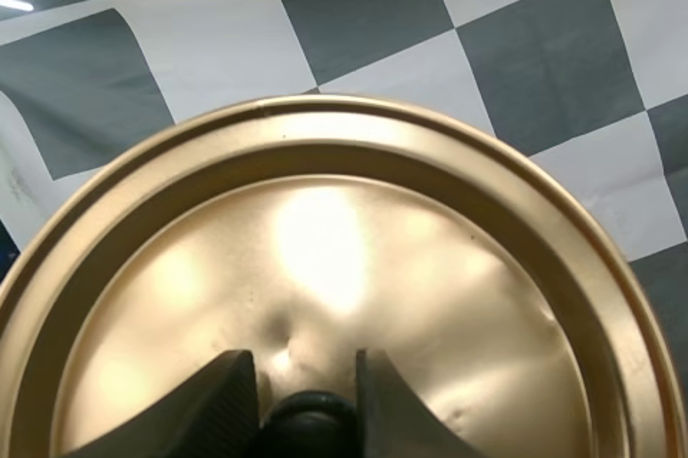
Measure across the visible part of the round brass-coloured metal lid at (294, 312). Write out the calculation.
Physical size ≈ 17.0 cm
Opposite edges: (7, 278), (666, 356)
Size in the image = √((666 - 7)² + (356 - 278)²) = 664 px
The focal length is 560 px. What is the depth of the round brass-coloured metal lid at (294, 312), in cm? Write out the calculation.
Distance = focal length · physical size / size in the image = 560 · 17.0 / 664 = 14.3 cm
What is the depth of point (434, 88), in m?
0.62
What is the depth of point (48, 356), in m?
0.15
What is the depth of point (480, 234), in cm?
15.5
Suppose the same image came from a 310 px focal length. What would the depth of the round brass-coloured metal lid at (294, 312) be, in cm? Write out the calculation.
Distance = focal length · physical size / size in the image = 310 · 17.0 / 664 = 7.9 cm
